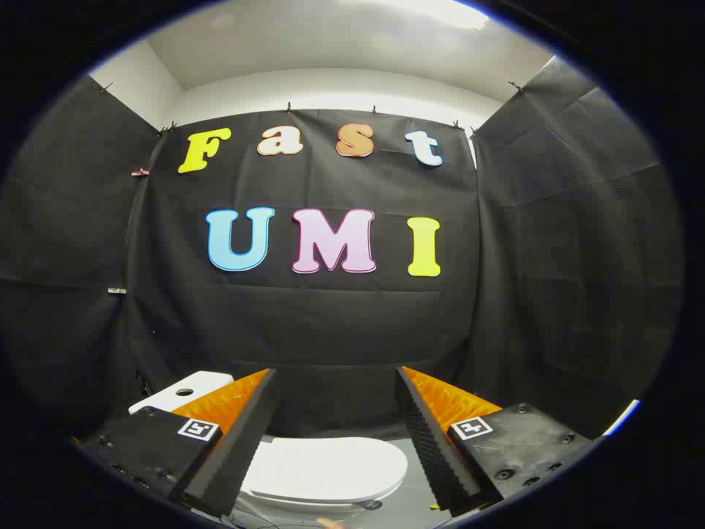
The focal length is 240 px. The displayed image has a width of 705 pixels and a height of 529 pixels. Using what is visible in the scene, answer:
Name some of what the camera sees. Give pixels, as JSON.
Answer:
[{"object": "grey floor", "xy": [407, 507]}]

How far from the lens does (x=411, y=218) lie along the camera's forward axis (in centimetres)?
106.3

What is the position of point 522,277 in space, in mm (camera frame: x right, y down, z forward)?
(733, 54, 851)

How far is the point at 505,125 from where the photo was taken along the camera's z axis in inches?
37.41

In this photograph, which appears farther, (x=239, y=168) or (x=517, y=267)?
(x=239, y=168)

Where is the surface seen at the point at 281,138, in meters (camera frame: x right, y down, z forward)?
(-0.390, -0.827, 1.153)

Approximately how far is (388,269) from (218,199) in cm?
87.7

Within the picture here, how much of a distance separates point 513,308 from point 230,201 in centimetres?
139.0

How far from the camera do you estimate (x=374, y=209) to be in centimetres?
105.7

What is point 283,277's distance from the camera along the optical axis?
3.056 feet

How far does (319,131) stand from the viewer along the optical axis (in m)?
1.17

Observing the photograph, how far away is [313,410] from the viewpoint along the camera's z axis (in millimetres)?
860

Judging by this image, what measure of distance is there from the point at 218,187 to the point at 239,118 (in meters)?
0.68

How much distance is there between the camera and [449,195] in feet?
3.68

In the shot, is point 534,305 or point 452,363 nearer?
point 534,305

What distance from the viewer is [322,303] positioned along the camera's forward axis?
36.73 inches

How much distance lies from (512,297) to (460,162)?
0.90 m
